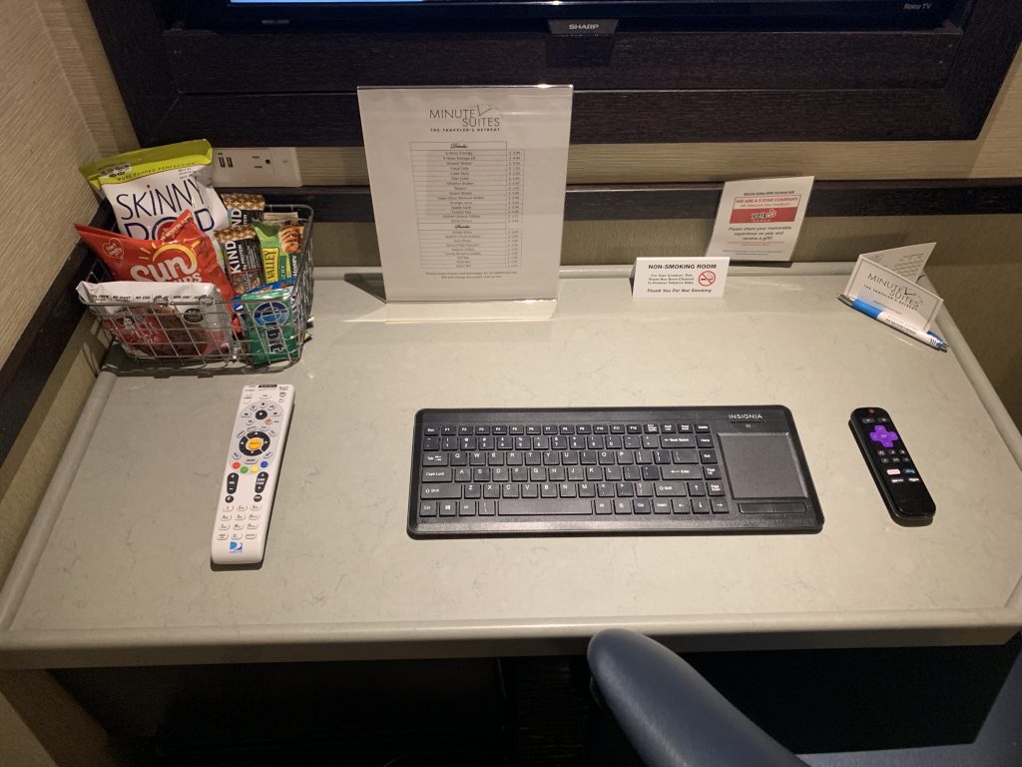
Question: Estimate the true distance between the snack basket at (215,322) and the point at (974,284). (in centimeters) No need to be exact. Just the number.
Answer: 95

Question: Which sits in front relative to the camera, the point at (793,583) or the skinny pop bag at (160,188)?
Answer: point at (793,583)

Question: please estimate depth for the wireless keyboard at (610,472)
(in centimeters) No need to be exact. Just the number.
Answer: 96

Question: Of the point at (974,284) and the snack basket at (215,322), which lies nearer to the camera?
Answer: snack basket at (215,322)

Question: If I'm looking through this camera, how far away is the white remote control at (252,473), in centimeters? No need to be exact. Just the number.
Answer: 94

